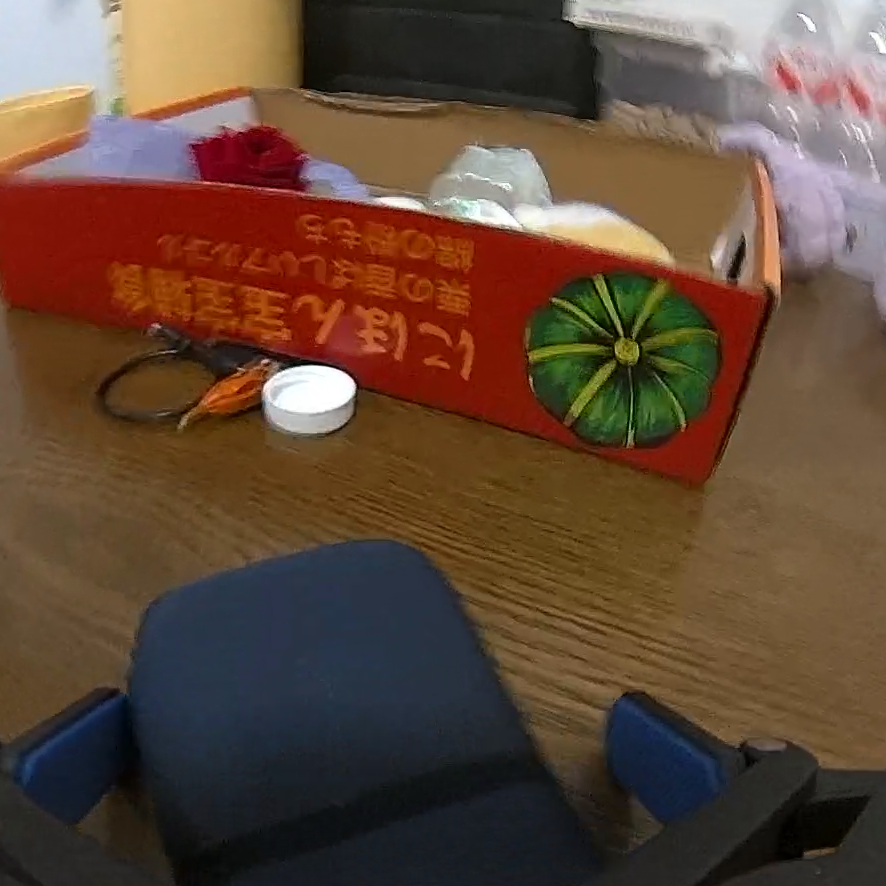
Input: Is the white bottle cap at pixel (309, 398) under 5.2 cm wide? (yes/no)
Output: yes
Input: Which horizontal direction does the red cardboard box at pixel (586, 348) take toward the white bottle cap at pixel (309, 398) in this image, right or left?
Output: left
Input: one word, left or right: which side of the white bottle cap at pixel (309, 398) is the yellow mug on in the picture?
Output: left
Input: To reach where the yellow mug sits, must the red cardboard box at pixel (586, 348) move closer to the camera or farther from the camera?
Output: farther
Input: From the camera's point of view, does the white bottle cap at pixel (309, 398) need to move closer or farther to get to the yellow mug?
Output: farther
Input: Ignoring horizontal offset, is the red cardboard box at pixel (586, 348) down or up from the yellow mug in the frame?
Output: down
